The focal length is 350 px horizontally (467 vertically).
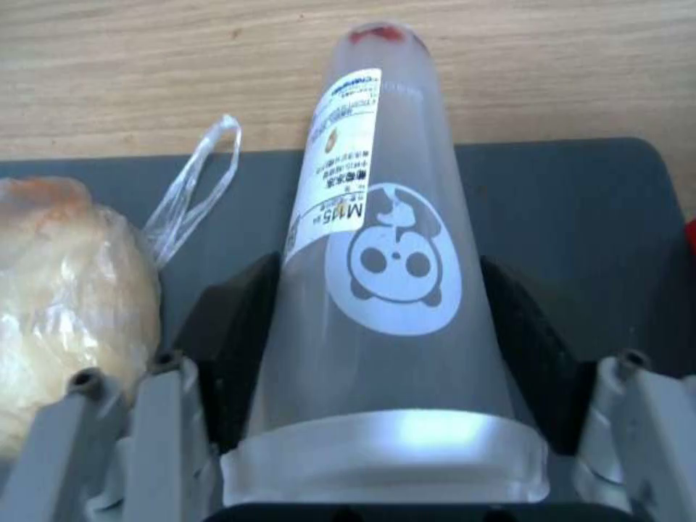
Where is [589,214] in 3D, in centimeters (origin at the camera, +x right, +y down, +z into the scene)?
(12.2, -1.7, 17.8)

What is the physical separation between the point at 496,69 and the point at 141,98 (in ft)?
0.724

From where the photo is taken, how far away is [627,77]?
206mm

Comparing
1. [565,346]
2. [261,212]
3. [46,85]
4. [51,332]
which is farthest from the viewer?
[46,85]

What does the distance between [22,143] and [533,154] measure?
0.986ft

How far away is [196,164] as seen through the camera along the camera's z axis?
0.656 feet

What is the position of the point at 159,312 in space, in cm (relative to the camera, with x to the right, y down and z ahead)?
(-9.1, 1.9, 16.7)

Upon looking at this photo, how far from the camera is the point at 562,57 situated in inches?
8.41

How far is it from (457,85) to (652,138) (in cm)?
10.7

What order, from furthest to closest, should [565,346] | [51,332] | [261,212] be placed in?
[261,212] → [51,332] → [565,346]

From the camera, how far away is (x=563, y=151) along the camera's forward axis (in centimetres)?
19.0

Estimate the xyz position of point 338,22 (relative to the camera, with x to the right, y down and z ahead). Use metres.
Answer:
(-0.008, -0.119, 0.234)

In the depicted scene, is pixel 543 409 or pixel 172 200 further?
pixel 172 200

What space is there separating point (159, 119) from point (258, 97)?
2.39 inches

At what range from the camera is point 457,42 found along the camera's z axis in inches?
8.74

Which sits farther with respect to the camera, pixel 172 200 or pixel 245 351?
pixel 172 200

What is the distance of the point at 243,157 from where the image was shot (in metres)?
0.200

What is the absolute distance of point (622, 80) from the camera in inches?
8.09

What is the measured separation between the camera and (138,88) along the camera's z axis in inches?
8.75

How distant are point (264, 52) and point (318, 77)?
0.041 metres

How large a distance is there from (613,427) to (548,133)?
0.493ft

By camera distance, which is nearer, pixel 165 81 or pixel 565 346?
pixel 565 346

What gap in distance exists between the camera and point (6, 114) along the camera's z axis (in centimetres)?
22.0
